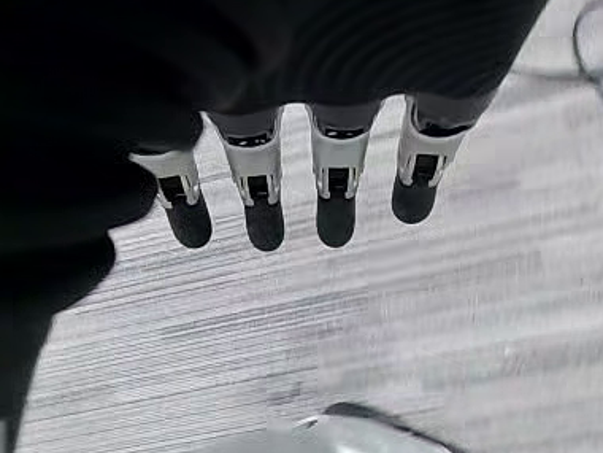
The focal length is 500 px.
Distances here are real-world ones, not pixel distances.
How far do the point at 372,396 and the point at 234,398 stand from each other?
0.566ft

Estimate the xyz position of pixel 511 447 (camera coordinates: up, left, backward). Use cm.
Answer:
(-25.4, -24.2, -56.0)

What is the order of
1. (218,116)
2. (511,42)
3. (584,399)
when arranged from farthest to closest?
1. (584,399)
2. (218,116)
3. (511,42)

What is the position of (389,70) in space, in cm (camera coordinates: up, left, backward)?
(2.5, -1.4, -8.6)

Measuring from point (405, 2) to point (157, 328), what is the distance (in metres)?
0.639

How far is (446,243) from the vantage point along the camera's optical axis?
2.057ft

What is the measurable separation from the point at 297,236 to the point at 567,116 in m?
0.358

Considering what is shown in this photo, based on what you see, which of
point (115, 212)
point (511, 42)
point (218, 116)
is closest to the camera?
point (115, 212)

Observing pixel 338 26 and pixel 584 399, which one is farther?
pixel 584 399

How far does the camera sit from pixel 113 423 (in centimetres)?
63.2

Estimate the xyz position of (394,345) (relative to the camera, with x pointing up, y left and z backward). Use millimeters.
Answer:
(-146, -112, -603)

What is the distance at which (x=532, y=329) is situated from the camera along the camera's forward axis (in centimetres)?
58.9

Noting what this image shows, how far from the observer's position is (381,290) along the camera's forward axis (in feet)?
2.041

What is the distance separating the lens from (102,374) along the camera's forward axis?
2.145 feet

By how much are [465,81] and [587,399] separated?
1.968 feet

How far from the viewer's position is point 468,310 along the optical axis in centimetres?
60.3

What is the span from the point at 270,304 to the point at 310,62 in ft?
1.868

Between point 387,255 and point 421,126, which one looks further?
point 387,255

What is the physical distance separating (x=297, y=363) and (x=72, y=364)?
314mm

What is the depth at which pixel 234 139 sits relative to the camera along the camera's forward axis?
0.446ft

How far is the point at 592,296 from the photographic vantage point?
23.19 inches

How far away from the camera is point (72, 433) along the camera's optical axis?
643 millimetres

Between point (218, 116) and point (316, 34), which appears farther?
point (218, 116)
